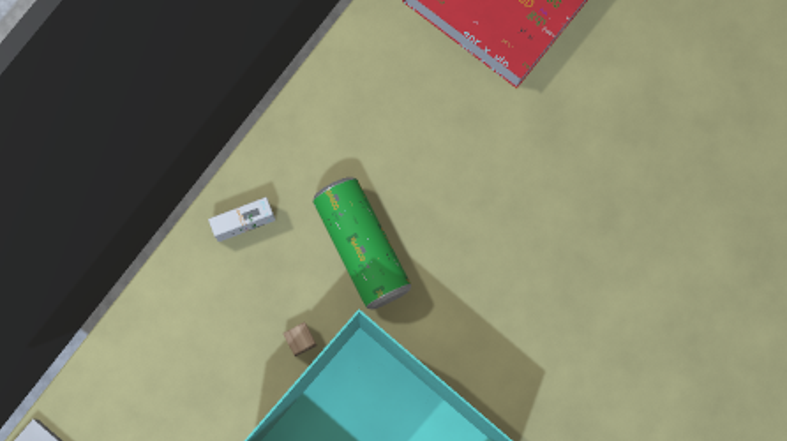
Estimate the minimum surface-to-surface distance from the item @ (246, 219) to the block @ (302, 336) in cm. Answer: 12 centimeters
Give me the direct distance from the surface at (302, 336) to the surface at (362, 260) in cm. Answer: 10 centimeters
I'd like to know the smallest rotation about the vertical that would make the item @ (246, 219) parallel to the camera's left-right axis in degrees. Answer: 21°
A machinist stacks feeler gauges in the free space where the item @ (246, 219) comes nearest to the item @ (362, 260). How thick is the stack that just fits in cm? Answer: 4 centimeters
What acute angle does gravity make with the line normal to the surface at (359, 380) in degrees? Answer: 0°
